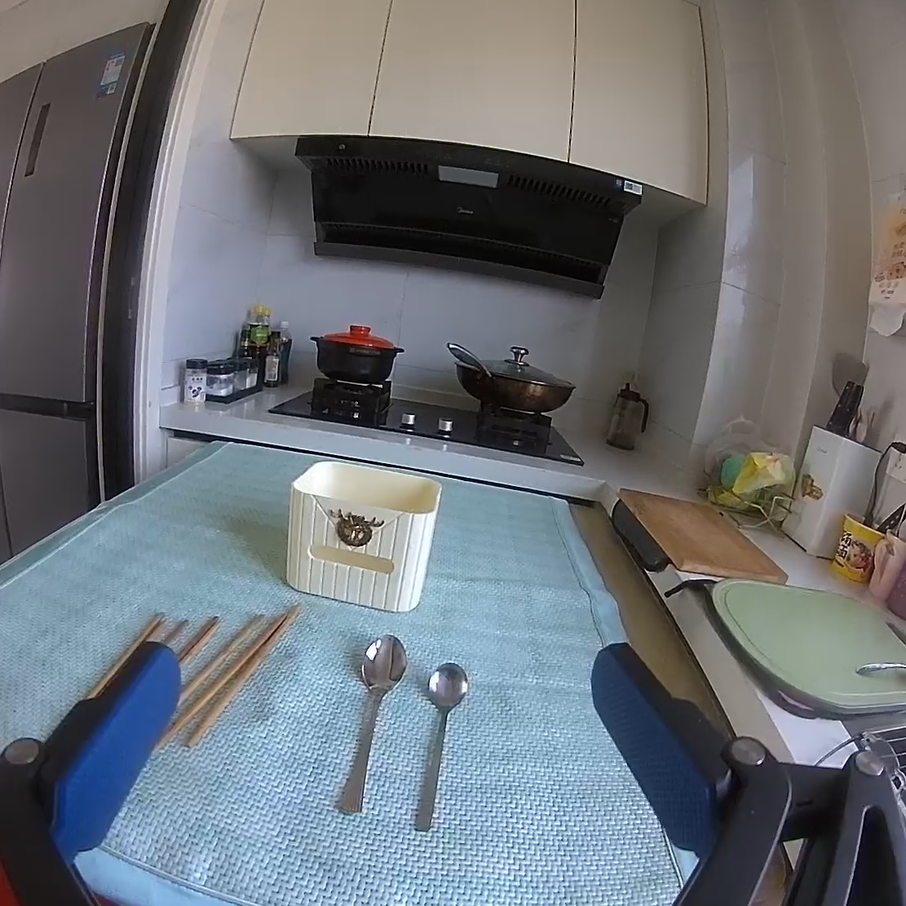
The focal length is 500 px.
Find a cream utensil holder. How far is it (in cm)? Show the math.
Position in the image: (361, 525)
Opposite edges: (290, 522), (430, 548)
Size in the image = √((430 − 290)² + (548 − 522)²) = 142 px
True size ≈ 15.7 cm
Depth = focal length × true size / size in the image = 500 × 15.7 / 142 = 55.3 cm
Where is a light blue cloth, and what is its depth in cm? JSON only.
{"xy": [543, 875], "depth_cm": 25.8}
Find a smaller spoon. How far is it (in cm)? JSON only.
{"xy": [448, 684], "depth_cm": 42.8}
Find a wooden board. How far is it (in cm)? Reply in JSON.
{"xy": [692, 533], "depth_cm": 69.6}
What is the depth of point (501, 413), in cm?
123.1
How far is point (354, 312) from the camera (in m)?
1.52
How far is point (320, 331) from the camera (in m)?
1.55
